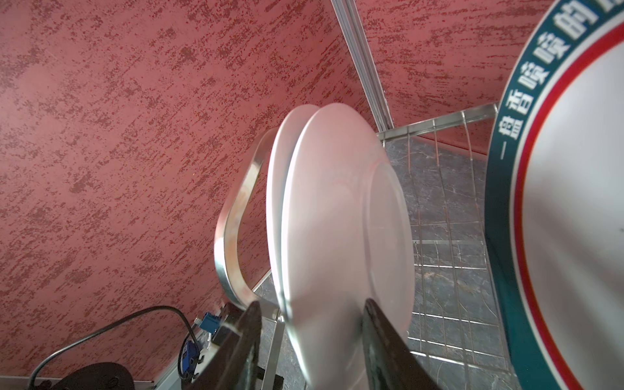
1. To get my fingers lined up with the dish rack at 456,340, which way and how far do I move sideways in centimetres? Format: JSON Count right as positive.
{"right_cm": 24.8}
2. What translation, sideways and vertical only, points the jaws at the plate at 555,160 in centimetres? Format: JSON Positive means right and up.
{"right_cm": 15.1, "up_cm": 4.3}
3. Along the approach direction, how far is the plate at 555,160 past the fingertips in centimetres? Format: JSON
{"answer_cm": 6.2}
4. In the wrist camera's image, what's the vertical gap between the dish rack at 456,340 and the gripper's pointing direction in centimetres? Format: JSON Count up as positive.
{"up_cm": -28.5}
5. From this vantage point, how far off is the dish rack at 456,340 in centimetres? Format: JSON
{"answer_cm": 36.3}
